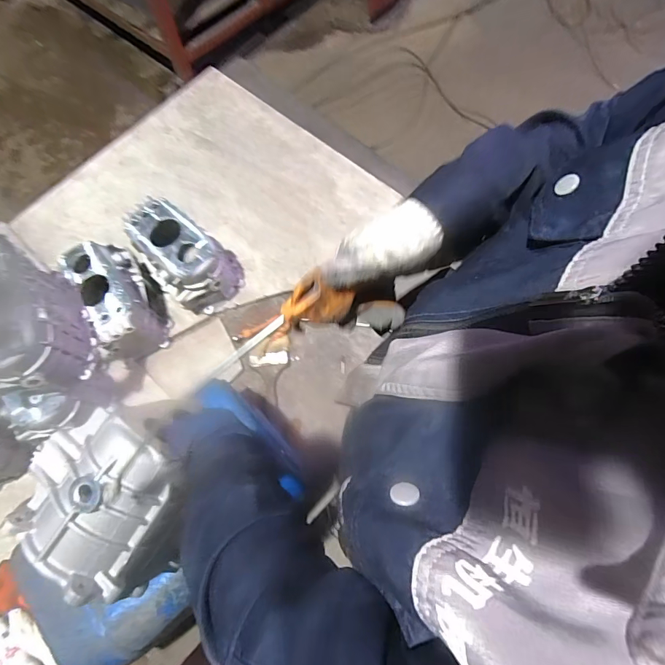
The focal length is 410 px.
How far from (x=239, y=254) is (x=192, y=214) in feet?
0.66

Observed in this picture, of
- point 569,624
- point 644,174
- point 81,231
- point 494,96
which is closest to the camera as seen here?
point 569,624

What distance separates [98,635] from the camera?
2.018 ft

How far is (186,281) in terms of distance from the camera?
0.93m

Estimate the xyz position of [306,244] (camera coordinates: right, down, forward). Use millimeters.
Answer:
(-69, -236, 1101)

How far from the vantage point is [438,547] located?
157 mm

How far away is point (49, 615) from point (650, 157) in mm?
892

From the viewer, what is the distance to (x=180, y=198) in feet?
3.87

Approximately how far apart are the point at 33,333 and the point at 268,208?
641 mm

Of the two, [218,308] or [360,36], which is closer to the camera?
[218,308]

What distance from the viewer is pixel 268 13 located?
2049mm

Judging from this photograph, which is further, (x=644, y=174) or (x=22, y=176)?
(x=22, y=176)

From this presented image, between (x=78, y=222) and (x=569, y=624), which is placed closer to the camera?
(x=569, y=624)

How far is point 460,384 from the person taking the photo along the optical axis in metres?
0.19

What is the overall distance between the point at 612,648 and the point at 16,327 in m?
0.87

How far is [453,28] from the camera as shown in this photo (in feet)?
6.30

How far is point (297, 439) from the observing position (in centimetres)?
91.0

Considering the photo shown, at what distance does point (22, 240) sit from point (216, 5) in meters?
1.44

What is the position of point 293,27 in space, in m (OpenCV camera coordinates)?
(-0.208, -1.629, 2.190)

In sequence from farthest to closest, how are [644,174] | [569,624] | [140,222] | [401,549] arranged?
[140,222], [644,174], [401,549], [569,624]

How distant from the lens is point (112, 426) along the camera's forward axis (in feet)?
1.46

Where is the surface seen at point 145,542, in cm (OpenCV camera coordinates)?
(-20.3, 22.7, 44.5)

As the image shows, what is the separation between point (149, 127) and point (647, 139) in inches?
56.56
